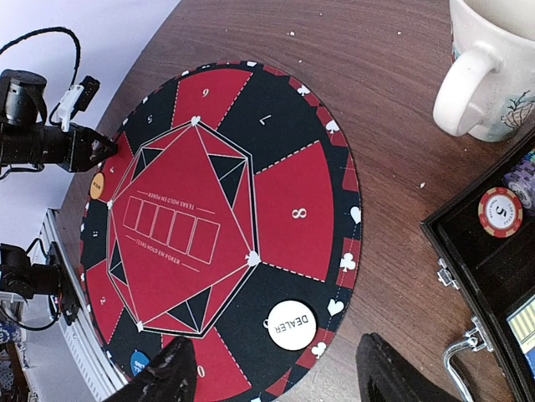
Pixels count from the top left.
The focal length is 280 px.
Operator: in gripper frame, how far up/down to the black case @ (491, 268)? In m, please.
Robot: down 0.027 metres
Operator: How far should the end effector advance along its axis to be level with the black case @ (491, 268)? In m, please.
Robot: about 0.068 metres
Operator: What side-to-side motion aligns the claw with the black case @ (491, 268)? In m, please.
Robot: right 0.164 metres
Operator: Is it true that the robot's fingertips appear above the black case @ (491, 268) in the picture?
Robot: no
